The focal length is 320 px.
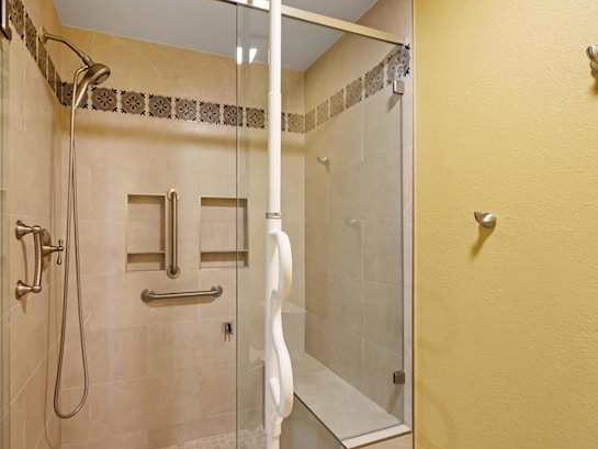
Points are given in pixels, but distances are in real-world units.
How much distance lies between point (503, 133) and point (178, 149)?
1.56 m

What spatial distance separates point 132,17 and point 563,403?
220 cm

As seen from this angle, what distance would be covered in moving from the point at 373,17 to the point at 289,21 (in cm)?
55

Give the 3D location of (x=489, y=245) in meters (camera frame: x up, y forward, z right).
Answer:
(-0.06, 1.01, 0.59)

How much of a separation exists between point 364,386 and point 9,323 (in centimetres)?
129

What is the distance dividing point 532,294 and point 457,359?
37cm

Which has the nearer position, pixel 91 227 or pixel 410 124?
pixel 410 124

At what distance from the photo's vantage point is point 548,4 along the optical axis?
0.86 metres

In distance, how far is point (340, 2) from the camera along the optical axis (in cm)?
147

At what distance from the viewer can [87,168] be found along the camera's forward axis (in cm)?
164

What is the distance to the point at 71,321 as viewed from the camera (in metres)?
1.60

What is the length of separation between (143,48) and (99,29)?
21 cm

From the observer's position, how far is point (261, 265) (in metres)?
1.06

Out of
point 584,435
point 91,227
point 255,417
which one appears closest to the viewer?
point 584,435

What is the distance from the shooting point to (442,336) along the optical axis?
1.18m

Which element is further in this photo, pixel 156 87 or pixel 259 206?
pixel 156 87

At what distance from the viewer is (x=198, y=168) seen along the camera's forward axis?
1860 mm

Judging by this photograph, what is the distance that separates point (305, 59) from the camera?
1221 mm

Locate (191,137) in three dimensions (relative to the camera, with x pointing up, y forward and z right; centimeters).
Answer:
(51, 186, -63)

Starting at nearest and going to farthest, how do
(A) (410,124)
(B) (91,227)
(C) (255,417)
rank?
(C) (255,417)
(A) (410,124)
(B) (91,227)

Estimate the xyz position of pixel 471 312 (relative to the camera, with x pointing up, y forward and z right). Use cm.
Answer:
(-29, 107, 56)

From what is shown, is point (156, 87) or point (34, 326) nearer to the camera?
point (34, 326)

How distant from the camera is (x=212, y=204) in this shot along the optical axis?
1914mm
